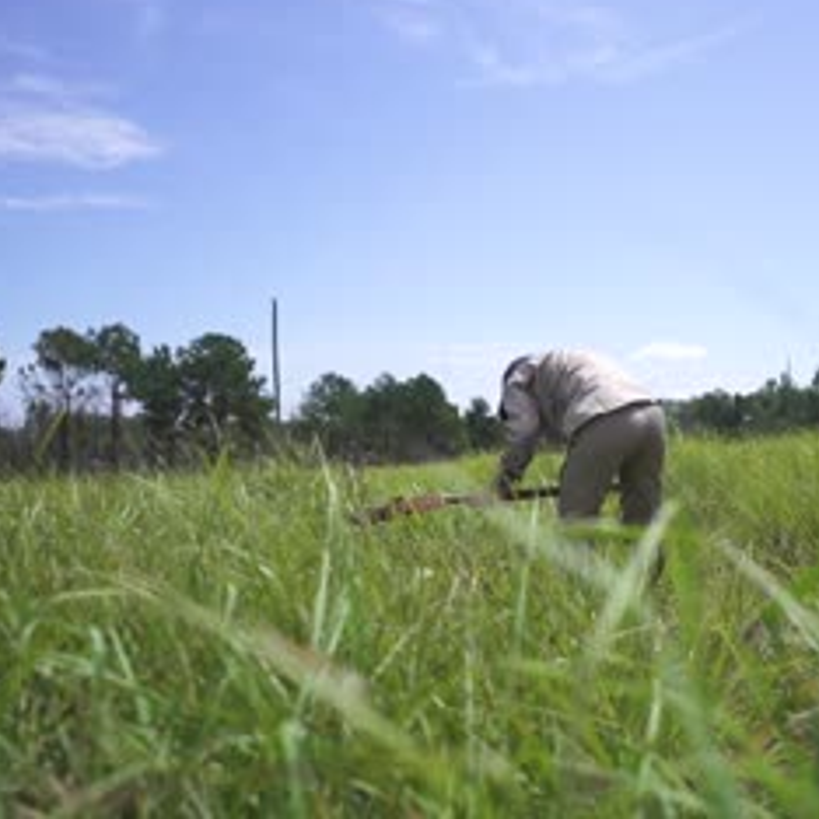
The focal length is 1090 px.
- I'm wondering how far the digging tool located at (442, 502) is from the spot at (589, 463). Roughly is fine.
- It comes to 1.6 m.
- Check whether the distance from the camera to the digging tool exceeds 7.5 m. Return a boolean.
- False
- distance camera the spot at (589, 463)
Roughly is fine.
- Estimated at 6.2 m.
